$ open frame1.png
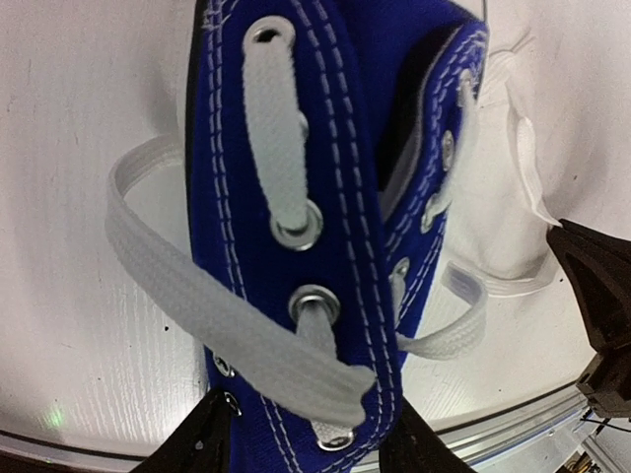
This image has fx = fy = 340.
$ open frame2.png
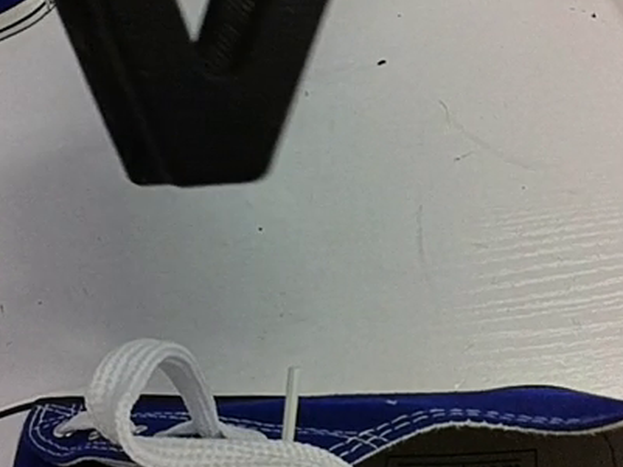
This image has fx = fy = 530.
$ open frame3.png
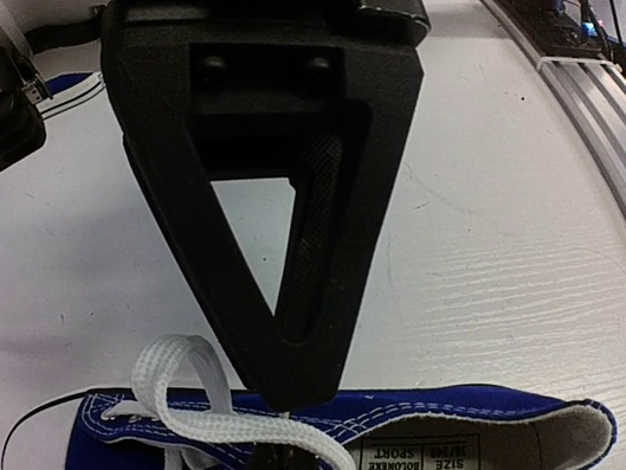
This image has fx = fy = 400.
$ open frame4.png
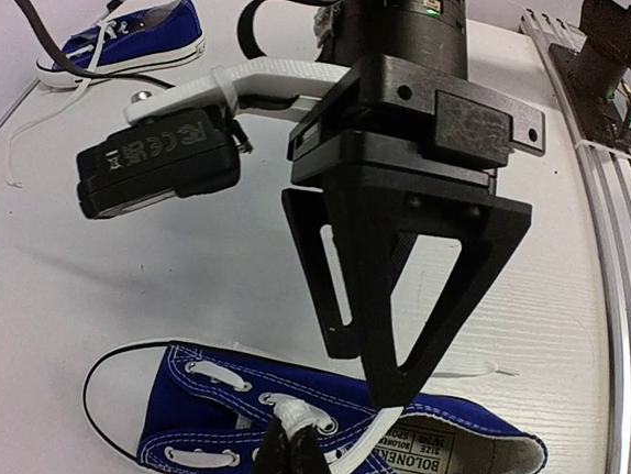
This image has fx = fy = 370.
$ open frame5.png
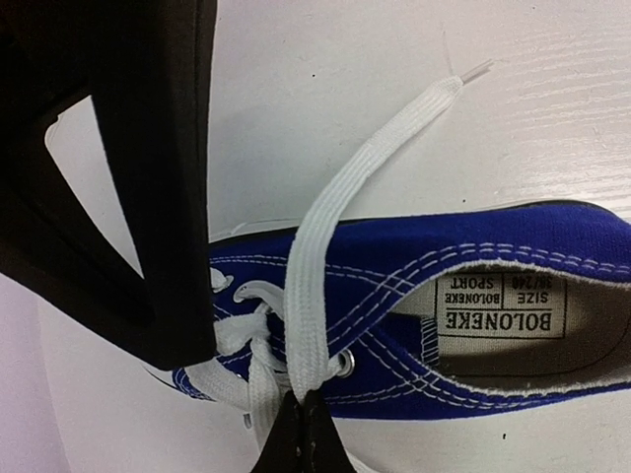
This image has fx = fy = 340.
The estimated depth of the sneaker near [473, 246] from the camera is 7.3 cm.
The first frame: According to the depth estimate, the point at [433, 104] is 7.4 cm from the camera.
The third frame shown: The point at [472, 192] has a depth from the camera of 24.4 cm.
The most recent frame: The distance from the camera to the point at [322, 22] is 16.6 cm.
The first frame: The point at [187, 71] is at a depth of 8.9 cm.
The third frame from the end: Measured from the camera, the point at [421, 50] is 35.3 cm away.
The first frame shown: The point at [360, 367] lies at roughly 6.5 cm from the camera.
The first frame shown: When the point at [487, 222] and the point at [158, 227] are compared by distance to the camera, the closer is the point at [158, 227].
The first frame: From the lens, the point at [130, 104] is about 8.8 cm away.
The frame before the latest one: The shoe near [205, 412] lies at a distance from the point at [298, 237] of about 10.5 cm.
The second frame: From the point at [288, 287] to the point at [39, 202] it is 15.4 cm.
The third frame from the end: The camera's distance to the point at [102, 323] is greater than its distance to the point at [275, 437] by 13.8 cm.
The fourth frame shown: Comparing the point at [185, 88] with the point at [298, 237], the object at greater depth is the point at [298, 237].
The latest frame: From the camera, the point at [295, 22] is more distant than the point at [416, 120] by 3.6 cm.
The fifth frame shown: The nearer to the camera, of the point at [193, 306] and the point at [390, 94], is the point at [193, 306].
